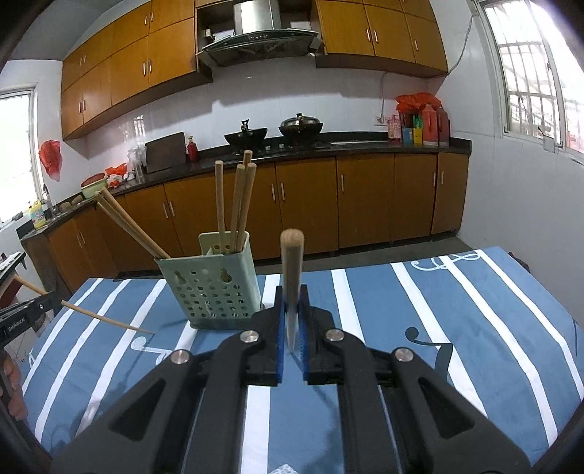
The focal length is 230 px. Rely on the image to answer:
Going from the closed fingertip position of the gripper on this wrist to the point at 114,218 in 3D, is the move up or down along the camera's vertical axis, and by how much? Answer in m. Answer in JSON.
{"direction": "up", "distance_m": 0.059}

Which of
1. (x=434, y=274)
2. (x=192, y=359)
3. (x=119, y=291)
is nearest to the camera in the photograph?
(x=192, y=359)

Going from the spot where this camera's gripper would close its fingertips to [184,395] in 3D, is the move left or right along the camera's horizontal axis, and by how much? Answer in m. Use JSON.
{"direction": "left", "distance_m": 0.032}

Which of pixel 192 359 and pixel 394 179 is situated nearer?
pixel 192 359

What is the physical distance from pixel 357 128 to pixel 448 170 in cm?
87.1

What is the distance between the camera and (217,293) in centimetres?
30.2

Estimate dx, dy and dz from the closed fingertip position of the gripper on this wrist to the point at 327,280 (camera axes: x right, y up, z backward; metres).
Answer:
(0.069, -0.048, -0.300)

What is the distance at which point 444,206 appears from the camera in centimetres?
150.8

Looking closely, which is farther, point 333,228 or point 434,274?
point 333,228

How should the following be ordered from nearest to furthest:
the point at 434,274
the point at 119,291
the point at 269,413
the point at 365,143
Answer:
1. the point at 269,413
2. the point at 434,274
3. the point at 119,291
4. the point at 365,143

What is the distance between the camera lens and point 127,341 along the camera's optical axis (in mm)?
298

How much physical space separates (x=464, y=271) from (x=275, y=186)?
118.4cm

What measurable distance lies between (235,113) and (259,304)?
1806mm

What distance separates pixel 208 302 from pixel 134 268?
1.798m

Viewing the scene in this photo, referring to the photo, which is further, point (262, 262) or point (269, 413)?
point (262, 262)

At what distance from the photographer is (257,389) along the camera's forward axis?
237 millimetres

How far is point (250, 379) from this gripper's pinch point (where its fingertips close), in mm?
69

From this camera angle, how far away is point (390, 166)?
1.363 meters

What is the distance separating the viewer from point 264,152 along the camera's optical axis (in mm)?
1401

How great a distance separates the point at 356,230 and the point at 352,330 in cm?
132.1

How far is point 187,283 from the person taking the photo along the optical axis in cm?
29.1

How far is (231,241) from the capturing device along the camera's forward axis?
0.252 metres

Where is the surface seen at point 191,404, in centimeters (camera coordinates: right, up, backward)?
(-3.1, -5.1, -5.0)

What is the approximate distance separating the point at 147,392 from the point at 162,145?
2.154 meters

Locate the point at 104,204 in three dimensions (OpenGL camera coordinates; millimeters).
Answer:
(-212, 38, -186)

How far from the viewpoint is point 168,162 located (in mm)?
1724

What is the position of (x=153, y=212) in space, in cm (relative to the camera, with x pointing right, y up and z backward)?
(-99.0, 18.1, -139.7)
